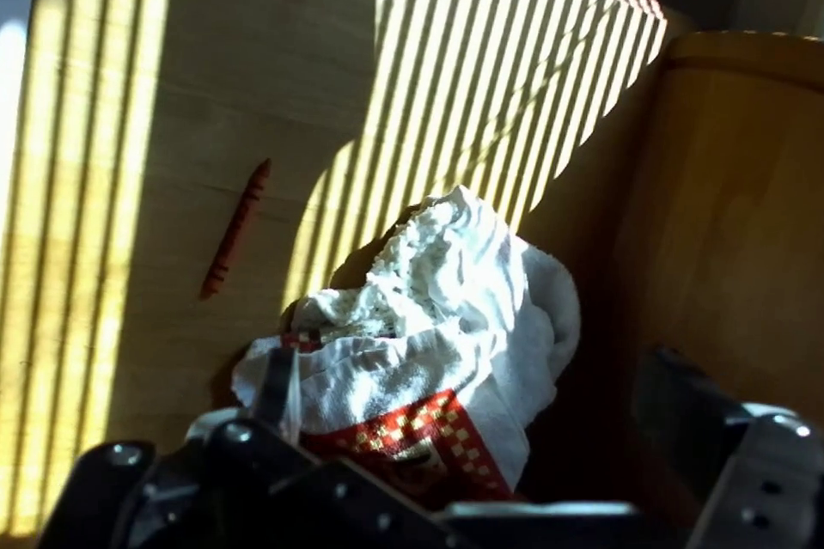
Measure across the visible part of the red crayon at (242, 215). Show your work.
Physical span ≈ 9.1 cm
Edges: (205, 299), (267, 159)
Span in the image = √((267 − 205)² + (299 − 159)²) = 153 px
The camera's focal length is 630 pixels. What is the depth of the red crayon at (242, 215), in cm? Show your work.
Depth = focal length × physical span ÷ span in the image = 630 × 9.1 ÷ 153 = 37.5 cm
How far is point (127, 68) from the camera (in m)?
0.328
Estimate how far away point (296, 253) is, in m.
0.396
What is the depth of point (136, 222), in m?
0.350
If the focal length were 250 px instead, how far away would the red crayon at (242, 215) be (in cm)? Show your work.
Depth = focal length × physical span ÷ span in the image = 250 × 9.1 ÷ 153 = 14.9 cm
